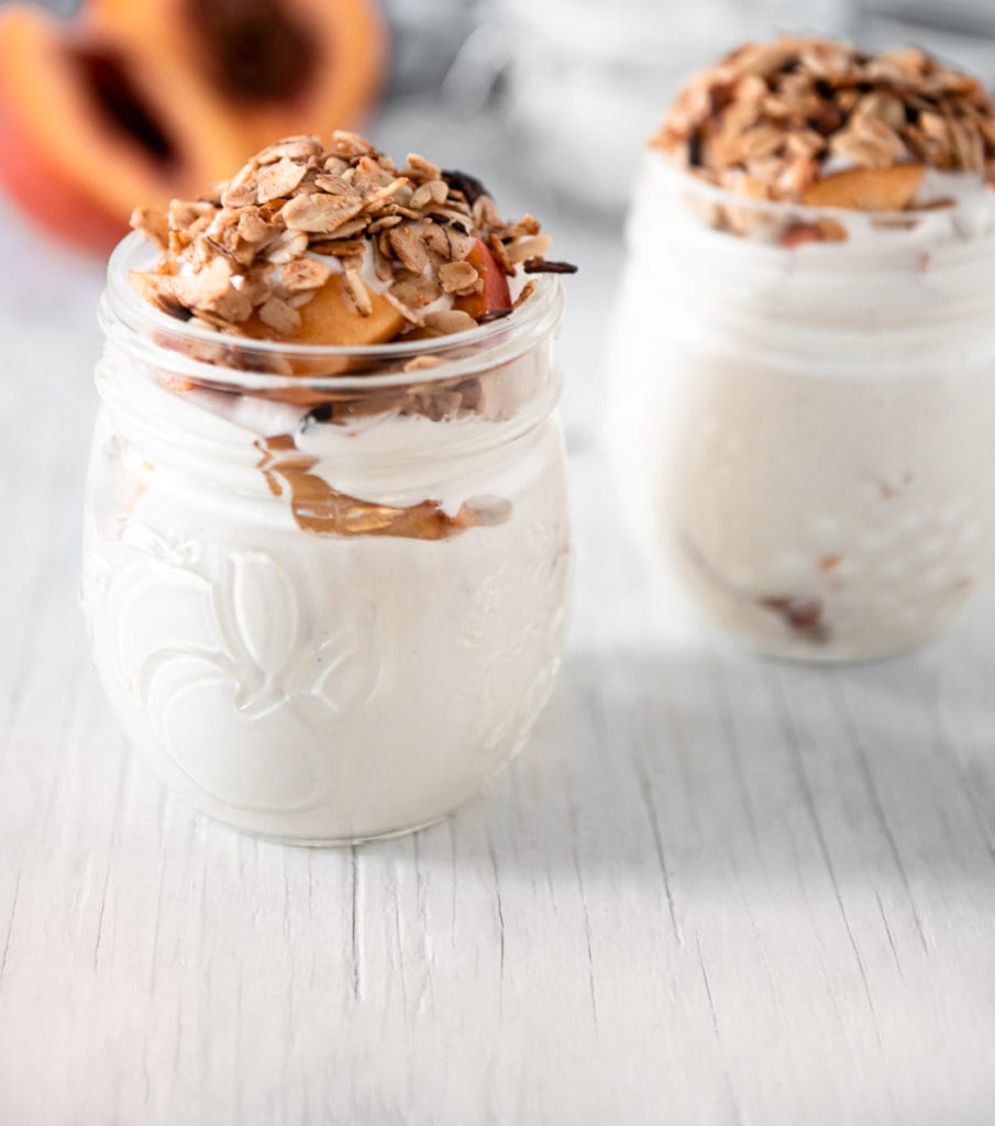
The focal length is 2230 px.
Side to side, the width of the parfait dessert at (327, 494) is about 7.5 cm.
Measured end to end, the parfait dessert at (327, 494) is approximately 11.2 cm.
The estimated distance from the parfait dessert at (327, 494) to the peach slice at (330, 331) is 2.5 cm.
